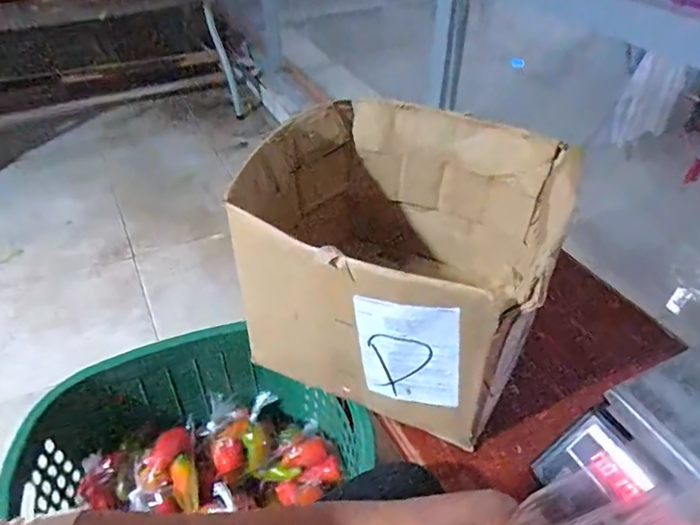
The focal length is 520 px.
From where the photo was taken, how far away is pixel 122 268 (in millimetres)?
1461

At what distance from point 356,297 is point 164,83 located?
2.177m

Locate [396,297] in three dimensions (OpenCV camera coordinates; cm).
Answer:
(4.3, 3.2, 47.9)

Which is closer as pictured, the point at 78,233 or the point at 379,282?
the point at 379,282

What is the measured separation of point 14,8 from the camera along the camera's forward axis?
1.874m

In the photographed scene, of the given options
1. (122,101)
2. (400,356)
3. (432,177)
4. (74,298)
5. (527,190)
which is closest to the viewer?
(400,356)

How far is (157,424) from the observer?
0.761 m

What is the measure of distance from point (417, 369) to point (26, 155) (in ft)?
6.604

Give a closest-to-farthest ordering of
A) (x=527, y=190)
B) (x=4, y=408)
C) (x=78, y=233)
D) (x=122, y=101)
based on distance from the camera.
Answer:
(x=527, y=190), (x=4, y=408), (x=78, y=233), (x=122, y=101)

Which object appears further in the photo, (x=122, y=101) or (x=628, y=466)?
(x=122, y=101)

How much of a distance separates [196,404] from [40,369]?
706 millimetres

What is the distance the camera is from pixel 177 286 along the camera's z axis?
1.494 m

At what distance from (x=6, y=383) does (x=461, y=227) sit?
110.2cm

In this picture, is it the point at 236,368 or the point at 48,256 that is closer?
the point at 236,368

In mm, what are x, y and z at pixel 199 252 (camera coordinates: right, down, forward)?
(-452, -30, 1553)

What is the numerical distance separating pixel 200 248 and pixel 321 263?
1155mm

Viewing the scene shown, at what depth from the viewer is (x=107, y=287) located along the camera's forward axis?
56.07 inches

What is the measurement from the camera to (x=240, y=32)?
7.838 ft

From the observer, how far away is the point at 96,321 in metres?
1.378

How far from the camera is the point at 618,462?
0.542 metres

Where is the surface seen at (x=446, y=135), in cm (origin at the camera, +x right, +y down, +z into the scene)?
(14.9, -19.5, 79.6)

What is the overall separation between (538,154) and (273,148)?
357 millimetres

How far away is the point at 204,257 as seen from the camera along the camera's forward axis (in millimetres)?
1553
